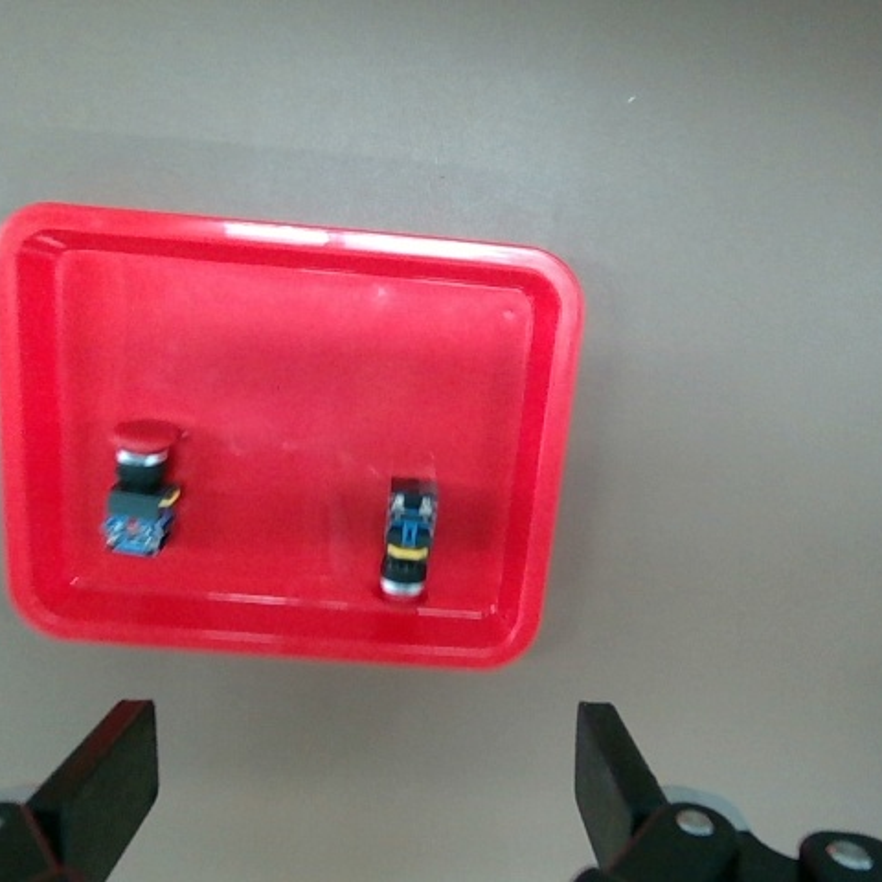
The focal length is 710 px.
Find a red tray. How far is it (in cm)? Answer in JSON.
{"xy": [324, 362], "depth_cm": 43.4}
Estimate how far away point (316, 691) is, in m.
0.490
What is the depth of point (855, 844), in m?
0.097
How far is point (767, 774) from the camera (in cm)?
51.6
